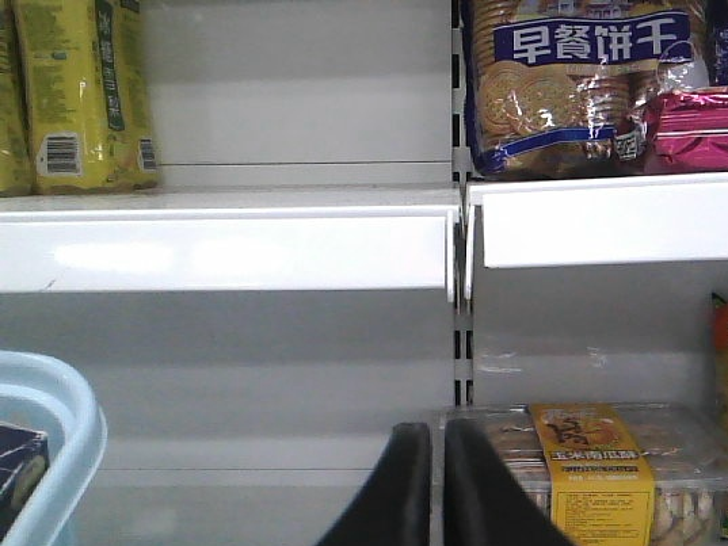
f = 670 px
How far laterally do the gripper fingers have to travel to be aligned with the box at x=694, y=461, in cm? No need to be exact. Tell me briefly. Roughly 20 cm right for the box at x=694, y=461.
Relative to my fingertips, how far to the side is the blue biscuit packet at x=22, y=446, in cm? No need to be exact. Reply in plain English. 15 cm left to line up with the blue biscuit packet at x=22, y=446.
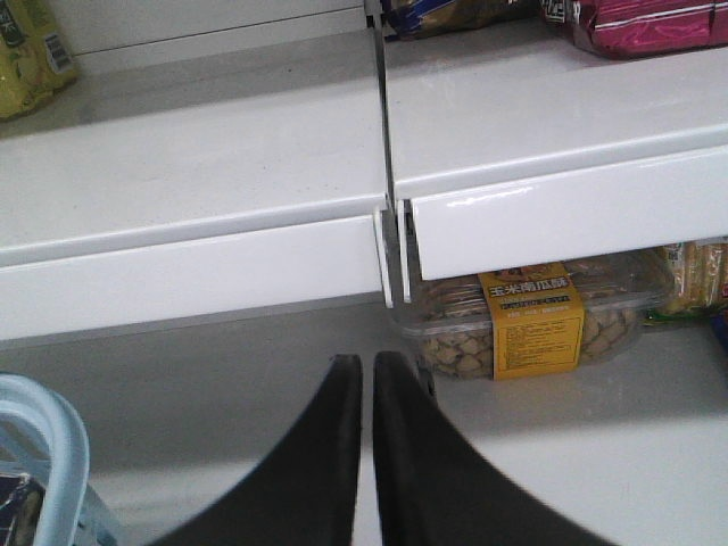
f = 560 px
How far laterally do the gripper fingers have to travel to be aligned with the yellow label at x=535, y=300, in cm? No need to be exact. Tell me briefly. Roughly 14 cm right for the yellow label at x=535, y=300.
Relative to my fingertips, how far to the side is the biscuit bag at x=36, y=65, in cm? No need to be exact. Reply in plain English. 24 cm left to line up with the biscuit bag at x=36, y=65.
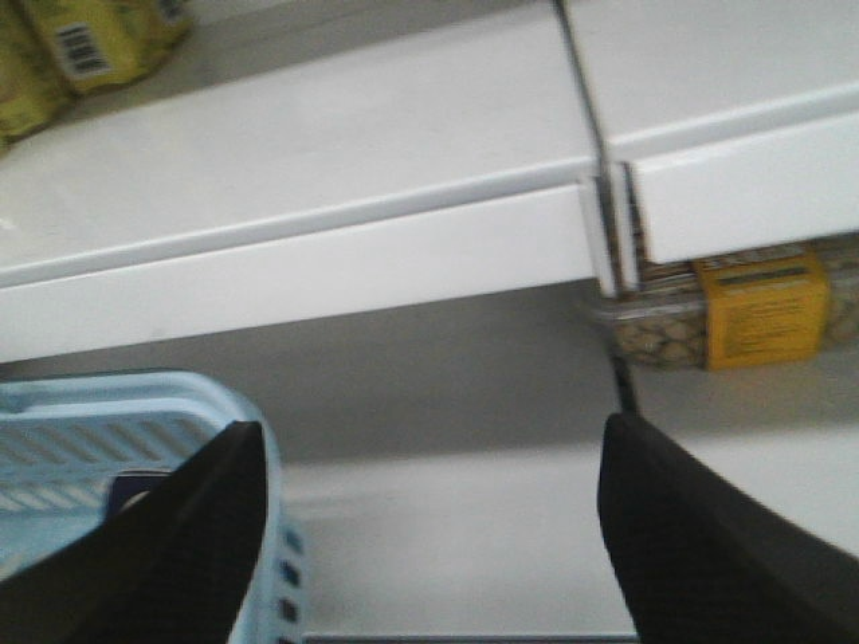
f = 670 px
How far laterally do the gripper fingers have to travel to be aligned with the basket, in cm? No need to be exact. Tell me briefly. Roughly 15 cm left for the basket.
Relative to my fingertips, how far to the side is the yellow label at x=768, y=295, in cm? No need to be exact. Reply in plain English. 21 cm right to line up with the yellow label at x=768, y=295.
